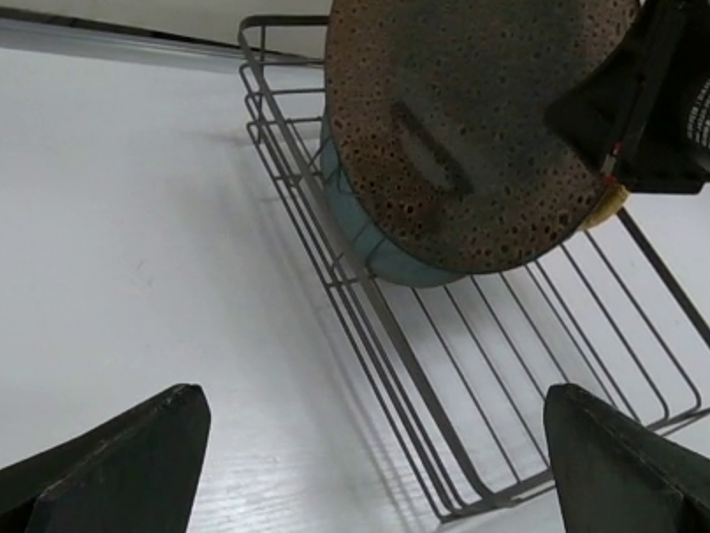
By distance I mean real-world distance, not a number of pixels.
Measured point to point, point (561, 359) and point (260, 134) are 33.0 cm apart.
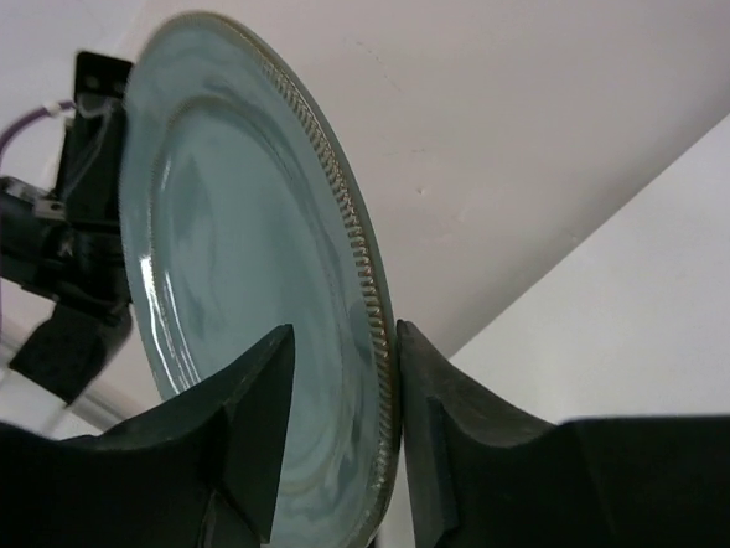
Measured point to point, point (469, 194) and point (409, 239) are 9.5 cm apart.
